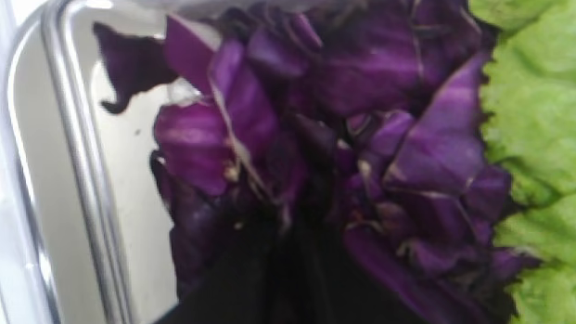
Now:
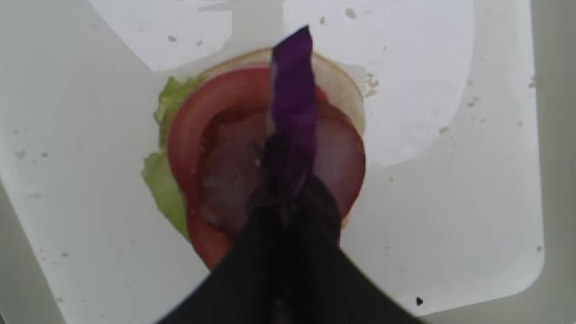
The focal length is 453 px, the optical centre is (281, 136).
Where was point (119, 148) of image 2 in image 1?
out of view
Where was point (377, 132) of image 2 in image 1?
out of view
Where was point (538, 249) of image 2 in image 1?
out of view
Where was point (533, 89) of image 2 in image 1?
out of view
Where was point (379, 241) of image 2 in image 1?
out of view
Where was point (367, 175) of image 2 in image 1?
out of view
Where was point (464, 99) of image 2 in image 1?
out of view
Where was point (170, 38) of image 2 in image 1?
out of view
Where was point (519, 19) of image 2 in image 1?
out of view
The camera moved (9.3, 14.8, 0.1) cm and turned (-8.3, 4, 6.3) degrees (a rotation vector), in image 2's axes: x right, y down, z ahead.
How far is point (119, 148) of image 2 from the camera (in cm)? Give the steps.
Same point in image 1: out of view, so can't triangulate
Depth ≈ 19.5 cm
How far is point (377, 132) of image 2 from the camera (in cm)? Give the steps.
Same point in image 1: out of view, so can't triangulate
Depth ≈ 19.8 cm
